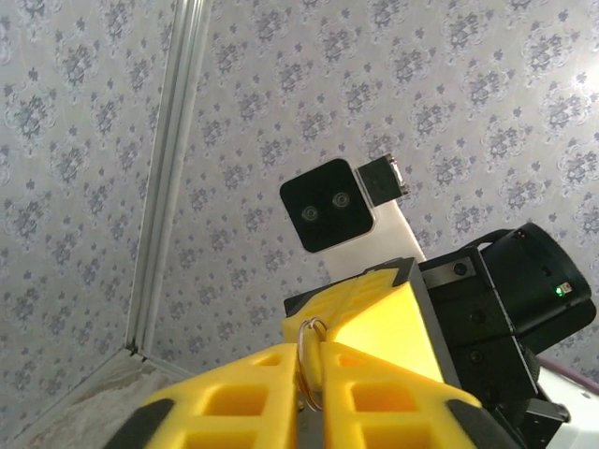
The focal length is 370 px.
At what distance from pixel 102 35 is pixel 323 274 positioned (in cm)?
50.0

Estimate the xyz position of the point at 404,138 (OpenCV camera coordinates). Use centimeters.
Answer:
(16.1, -13.8, 58.6)

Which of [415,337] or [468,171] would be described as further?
[468,171]

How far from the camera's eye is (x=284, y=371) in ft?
0.243

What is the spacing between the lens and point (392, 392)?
7.1cm

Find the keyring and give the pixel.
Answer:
[312, 348]

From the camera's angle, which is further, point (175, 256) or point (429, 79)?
point (175, 256)

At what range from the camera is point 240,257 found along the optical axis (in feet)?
2.362

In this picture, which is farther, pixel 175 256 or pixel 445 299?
pixel 175 256

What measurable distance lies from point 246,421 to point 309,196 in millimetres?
141

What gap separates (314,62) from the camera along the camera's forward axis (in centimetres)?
58.6

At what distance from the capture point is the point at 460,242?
611 mm

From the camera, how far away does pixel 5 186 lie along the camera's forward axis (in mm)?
416

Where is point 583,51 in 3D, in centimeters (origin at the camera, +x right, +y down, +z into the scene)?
(38.1, -23.6, 49.6)

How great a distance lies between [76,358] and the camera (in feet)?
2.151

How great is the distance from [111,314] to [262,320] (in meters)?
0.295

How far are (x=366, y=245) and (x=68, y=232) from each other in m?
0.507

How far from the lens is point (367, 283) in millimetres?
143
